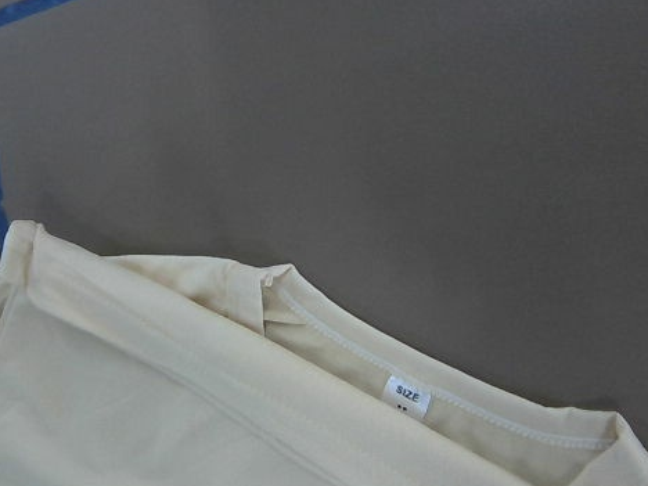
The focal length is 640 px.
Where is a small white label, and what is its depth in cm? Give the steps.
Location: (409, 399)
Opposite edges: (385, 388), (427, 407)
Size in pixels = sqrt((427 - 385)^2 + (407 - 388)^2) = 46 px
Physical size: about 2.0 cm
Distance = focal length * physical size / size in pixels = 640 * 2.0 / 46 = 27.8 cm
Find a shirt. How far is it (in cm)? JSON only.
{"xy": [89, 385], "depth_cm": 33.6}
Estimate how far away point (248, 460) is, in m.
0.306
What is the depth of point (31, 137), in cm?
34.9
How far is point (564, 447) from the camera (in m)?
0.264
